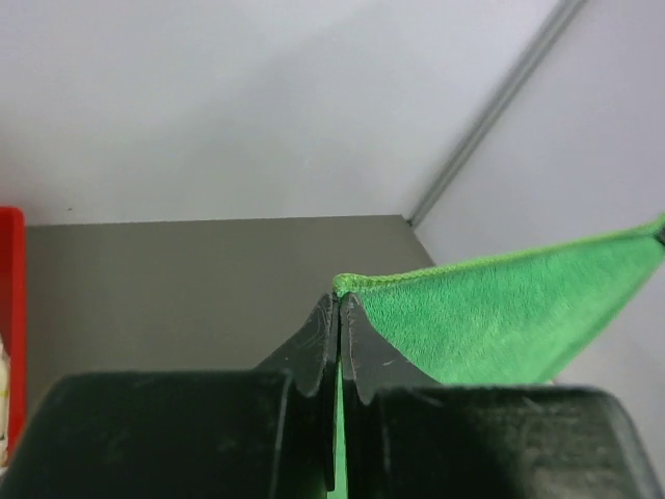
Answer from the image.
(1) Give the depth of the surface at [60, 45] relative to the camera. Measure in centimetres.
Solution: 52.0
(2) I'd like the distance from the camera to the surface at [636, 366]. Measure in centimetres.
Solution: 76.5
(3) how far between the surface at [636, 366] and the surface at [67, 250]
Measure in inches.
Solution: 42.0
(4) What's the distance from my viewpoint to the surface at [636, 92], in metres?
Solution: 0.734
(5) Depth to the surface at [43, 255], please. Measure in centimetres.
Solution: 67.4
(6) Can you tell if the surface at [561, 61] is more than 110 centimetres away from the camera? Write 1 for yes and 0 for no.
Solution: 0
